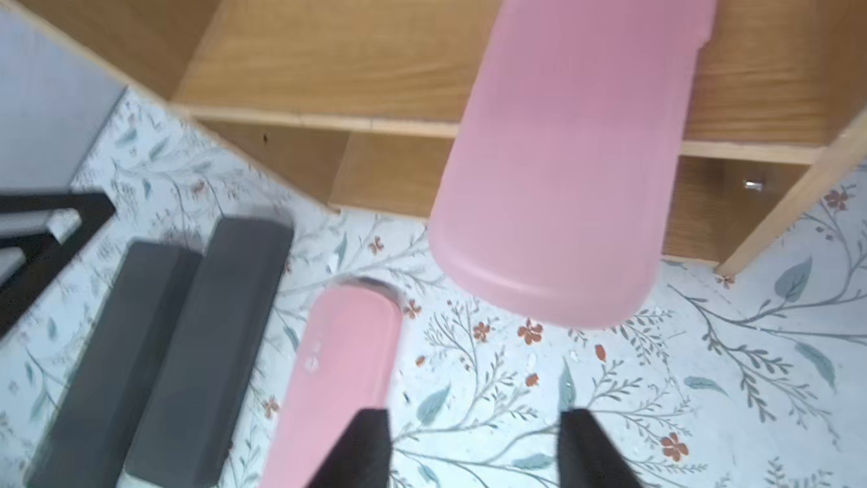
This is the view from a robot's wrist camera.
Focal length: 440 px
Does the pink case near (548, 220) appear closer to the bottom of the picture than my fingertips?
No.
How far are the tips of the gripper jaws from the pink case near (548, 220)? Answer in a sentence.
I'd put it at 6.4 cm.
